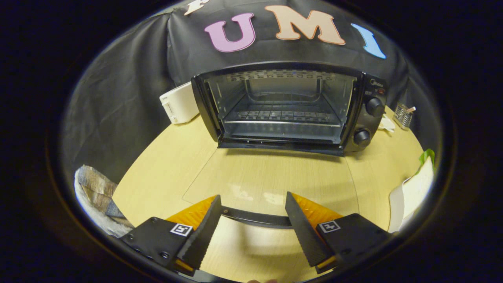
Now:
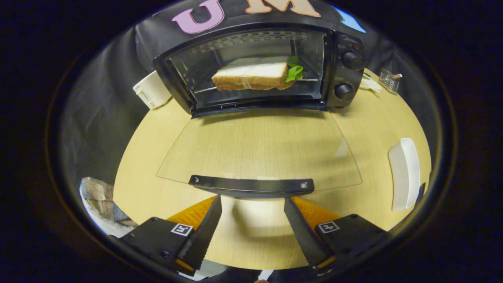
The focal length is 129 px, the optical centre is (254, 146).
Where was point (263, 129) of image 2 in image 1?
[284, 169]
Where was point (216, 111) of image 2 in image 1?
[243, 144]
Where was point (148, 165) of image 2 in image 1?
[162, 179]
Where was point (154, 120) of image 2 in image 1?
[175, 135]
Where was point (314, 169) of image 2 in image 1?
hidden
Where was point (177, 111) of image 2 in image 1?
[199, 133]
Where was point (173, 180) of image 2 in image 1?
[188, 201]
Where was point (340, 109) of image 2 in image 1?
[355, 153]
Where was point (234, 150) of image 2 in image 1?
[255, 185]
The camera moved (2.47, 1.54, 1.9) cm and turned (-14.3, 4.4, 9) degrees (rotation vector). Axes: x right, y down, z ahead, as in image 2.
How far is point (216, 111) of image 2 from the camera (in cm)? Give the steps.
Same point in image 1: (243, 144)
Lens distortion: too large to triangulate
Estimated depth ≈ 23.7 cm
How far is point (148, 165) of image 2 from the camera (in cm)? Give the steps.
Same point in image 1: (162, 179)
Lens distortion: too large to triangulate
Estimated depth ≈ 23.2 cm
